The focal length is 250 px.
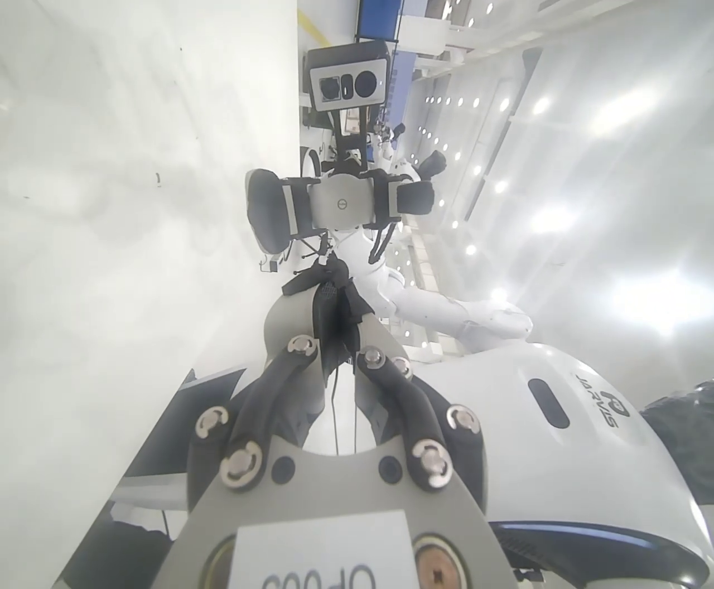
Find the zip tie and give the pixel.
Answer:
[322, 279]

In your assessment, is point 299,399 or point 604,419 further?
point 604,419

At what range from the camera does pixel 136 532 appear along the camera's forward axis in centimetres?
70.0

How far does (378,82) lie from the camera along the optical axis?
0.201 m

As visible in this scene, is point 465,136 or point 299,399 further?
point 465,136

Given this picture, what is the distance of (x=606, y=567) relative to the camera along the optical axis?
0.275m

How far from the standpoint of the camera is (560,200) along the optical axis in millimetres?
4314

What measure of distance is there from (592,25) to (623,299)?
165.41 inches

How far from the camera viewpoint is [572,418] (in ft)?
1.040

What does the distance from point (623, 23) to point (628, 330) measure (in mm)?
4356

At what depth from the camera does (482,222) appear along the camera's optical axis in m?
5.639

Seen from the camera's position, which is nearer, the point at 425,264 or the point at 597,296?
the point at 597,296

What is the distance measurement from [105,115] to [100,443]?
25.2 cm

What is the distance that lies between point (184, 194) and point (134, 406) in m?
0.213

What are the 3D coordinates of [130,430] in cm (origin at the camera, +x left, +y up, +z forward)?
(20.0, -13.0, 23.4)

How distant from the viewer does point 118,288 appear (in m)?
0.201

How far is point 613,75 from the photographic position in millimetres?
3629

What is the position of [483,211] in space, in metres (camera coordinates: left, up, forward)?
(-3.154, 1.837, 5.608)
